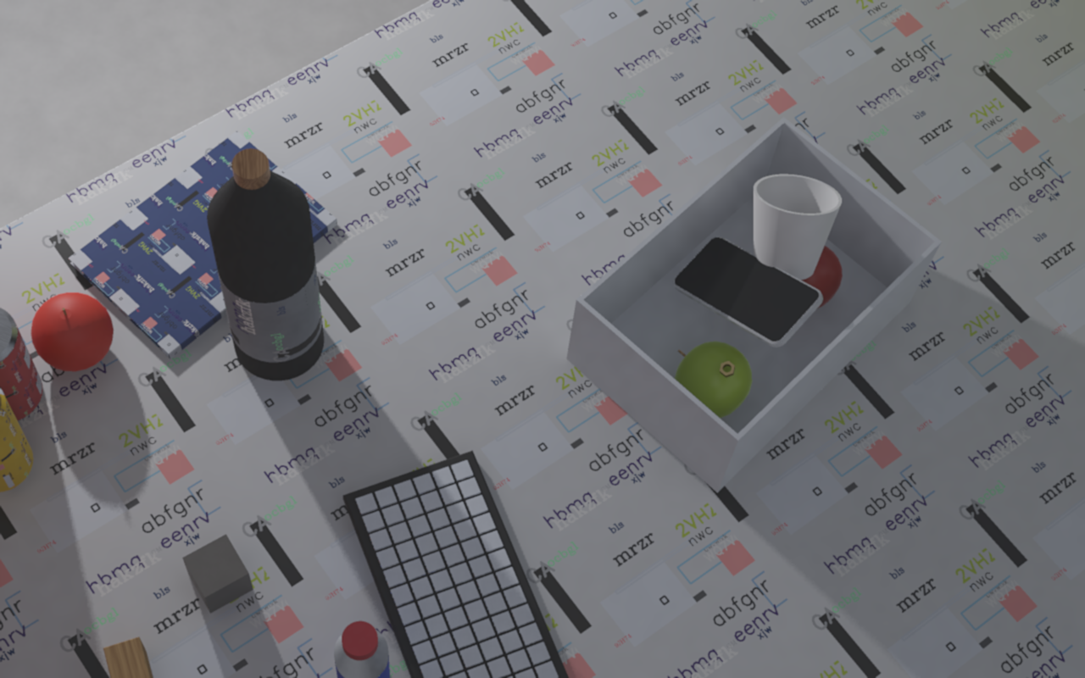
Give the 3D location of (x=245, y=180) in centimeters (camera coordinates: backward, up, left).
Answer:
(-136.1, 13.0, 24.2)

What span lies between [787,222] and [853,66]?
36.7cm

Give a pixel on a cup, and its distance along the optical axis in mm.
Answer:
[792, 230], 1559 mm

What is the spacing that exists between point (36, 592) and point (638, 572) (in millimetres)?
548

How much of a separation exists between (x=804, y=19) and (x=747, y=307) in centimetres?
45.3

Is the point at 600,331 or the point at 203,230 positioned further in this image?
the point at 203,230

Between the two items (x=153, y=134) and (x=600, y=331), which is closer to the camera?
(x=600, y=331)

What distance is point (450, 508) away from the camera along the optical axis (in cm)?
155.1

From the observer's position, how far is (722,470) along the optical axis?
155.3 cm

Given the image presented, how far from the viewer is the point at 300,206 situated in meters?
1.43

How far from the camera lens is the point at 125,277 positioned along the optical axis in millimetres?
1651

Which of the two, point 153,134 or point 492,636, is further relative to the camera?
point 153,134

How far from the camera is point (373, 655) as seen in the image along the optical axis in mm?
1390

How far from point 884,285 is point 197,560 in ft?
2.43

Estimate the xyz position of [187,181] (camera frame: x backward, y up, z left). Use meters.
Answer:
(-1.707, 0.161, 0.363)

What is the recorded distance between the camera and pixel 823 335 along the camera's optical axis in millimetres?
1679

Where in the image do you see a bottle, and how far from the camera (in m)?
(267, 269), 1.432 m

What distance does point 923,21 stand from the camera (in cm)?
188.0

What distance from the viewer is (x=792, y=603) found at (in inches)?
60.87
